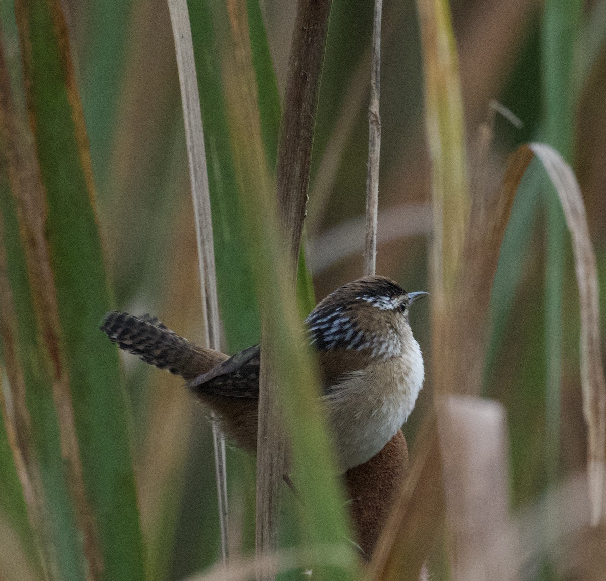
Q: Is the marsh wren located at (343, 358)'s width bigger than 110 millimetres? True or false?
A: false
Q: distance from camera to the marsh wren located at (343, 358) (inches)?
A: approximately 15.0 inches
